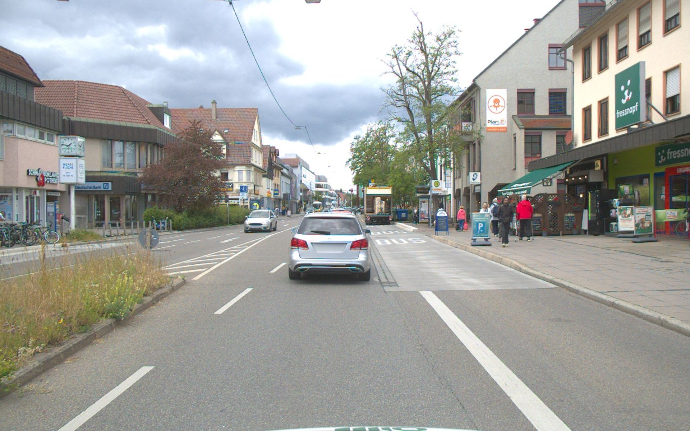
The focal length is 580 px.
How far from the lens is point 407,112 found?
43904 mm

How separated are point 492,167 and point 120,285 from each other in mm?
37471

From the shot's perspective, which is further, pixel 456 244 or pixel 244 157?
pixel 244 157

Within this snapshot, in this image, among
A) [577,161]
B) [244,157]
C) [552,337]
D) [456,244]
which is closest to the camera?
[552,337]

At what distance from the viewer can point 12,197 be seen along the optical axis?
41.0 m

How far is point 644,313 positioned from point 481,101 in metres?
36.1

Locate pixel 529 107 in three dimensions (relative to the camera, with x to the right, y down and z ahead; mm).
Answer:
(14388, -7975, 46696)

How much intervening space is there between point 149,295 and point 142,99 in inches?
2026

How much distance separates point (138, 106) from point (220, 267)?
4081 cm

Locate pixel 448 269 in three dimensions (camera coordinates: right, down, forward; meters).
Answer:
(2.53, 1.43, 15.02)

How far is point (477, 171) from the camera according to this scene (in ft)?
140

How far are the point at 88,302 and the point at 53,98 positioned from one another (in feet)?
154

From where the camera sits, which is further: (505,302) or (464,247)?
(464,247)

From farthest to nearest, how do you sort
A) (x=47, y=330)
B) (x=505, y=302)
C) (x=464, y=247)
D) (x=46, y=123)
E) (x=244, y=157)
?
(x=244, y=157), (x=46, y=123), (x=464, y=247), (x=505, y=302), (x=47, y=330)

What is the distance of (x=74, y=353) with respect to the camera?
6085mm

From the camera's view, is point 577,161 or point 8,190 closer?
point 577,161

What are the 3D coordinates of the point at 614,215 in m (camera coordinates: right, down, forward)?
(10.92, 0.12, 24.01)

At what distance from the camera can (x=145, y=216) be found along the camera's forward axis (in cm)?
4283

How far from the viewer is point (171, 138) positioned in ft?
177

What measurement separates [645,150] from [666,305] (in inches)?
691

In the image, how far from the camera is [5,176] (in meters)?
37.0

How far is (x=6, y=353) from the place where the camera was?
16.6ft

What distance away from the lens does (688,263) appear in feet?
44.0
